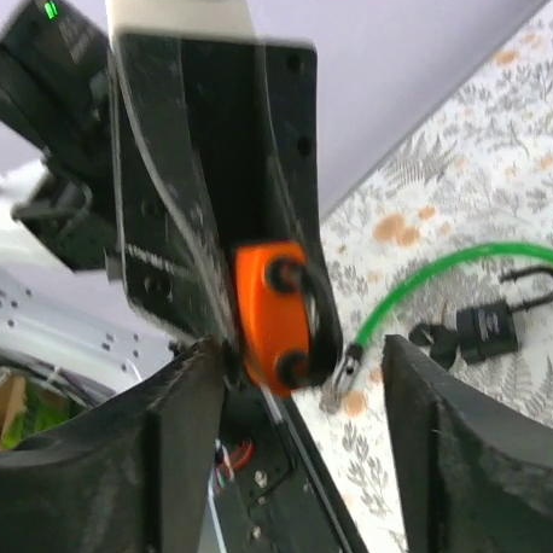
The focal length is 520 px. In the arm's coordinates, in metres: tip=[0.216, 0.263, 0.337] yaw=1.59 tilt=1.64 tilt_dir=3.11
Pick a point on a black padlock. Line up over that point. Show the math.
Black padlock: at (485, 326)
Spot straight below the gripper: (301, 345)
Offset right in the picture ~ -0.025 m (measured parallel to the ground, though from here the point appears right of the landing spot)
Offset up in the picture ~ 0.217 m
Picture right, in the arm's axes = (cos(yaw), sin(yaw)) = (cos(1.59), sin(1.59)) = (-0.019, 1.000)
Picture up, in the arm's axes = (-sin(yaw), cos(yaw)) = (-1.000, -0.019)
Move = offset right * picture right + offset up * picture up = -0.025 * (-0.019, 1.000) + 0.217 * (-1.000, -0.019) = (-0.217, -0.029) m
Target = tip + move = (0.216, 0.263) + (-0.217, -0.029) = (-0.001, 0.234) m
Distance to move = sqrt((-0.217)**2 + (-0.029)**2) = 0.219 m
Already lined up (within 0.02 m)? 0.219 >= 0.02, so no
